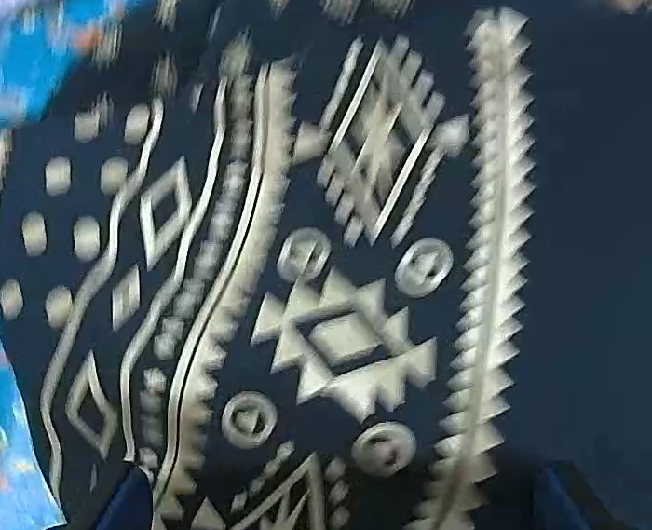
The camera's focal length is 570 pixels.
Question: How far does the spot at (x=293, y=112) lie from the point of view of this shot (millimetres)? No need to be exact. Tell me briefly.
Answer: Estimated at 155 mm.

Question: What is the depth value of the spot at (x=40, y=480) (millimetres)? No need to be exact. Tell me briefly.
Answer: Maybe 145 mm.

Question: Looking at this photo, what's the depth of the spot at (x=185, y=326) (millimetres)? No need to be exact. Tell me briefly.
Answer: The camera is 138 mm from the spot at (x=185, y=326).

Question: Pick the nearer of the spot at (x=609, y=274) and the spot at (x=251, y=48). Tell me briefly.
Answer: The spot at (x=609, y=274) sits closer.

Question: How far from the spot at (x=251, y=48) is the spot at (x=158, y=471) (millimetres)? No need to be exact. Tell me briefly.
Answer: Approximately 123 mm.

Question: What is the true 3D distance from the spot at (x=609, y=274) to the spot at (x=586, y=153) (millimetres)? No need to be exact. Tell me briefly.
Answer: It comes to 33 mm.

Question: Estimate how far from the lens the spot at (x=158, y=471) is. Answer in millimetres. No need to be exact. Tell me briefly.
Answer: 128 mm from the camera.

